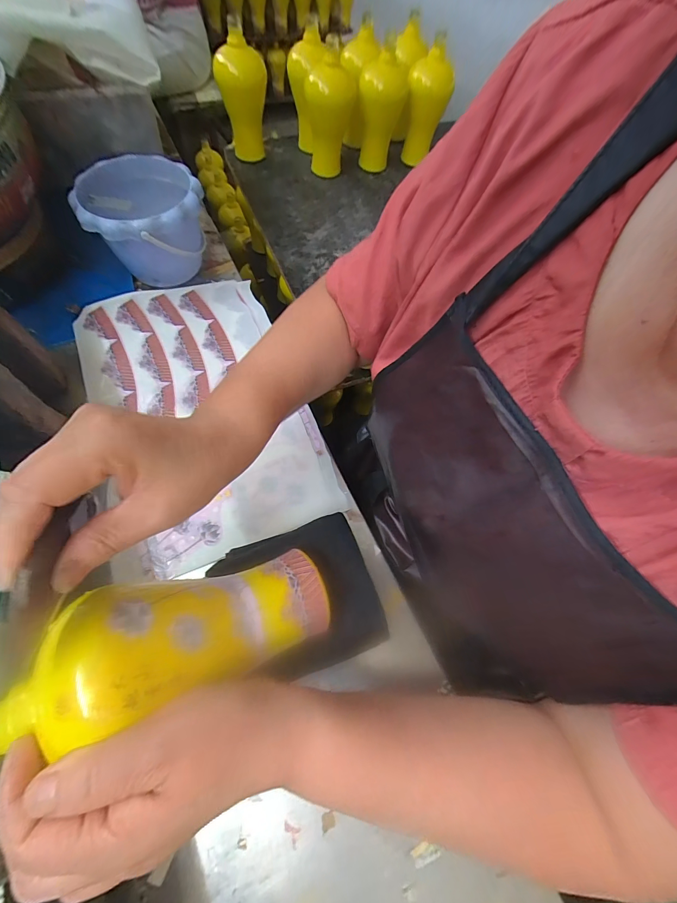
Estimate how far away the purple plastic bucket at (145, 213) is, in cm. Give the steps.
Edge pixels: (68, 201), (203, 201)
Physical size ≈ 19.5 cm
Size in pixels = 203 − 68 = 135 px
Focal length ≈ 340 px
Distance from the camera = focal length × physical size / size in pixels = 340 × 19.5 / 135 = 49.1 cm
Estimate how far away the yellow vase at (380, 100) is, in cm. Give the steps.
Edge pixels: (383, 45), (382, 171)
Physical size ≈ 29.4 cm
Size in pixels = √((383 − 382)² + (171 − 45)²) = 126 px
Distance from the camera = focal length × physical size / size in pixels = 340 × 29.4 / 126 = 79.3 cm
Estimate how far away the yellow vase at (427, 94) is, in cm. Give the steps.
Edge pixels: (435, 39), (424, 157)
Physical size ≈ 27.5 cm
Size in pixels = √((435 − 424)² + (157 − 39)²) = 119 px
Distance from the camera = focal length × physical size / size in pixels = 340 × 27.5 / 119 = 78.6 cm
